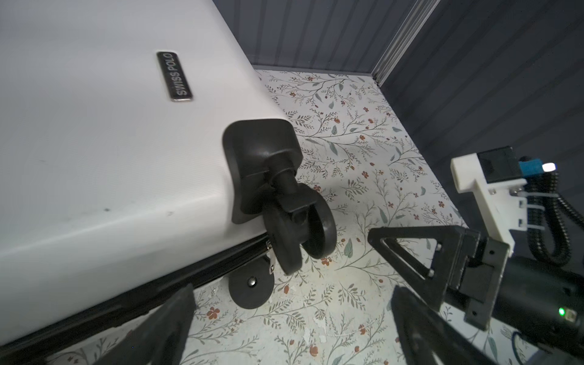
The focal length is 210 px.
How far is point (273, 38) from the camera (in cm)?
51.6
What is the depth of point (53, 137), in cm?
10.4
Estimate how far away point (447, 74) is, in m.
0.528
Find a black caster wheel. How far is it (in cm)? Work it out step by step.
Pixel: (250, 279)
Endpoints: (231, 296), (273, 275)
Apparent size = sqrt((273 - 231)^2 + (296 - 275)^2) = 47 px
Real size: about 5.6 cm
Distance = focal length * real size / apparent size = 210 * 5.6 / 47 = 25.0 cm
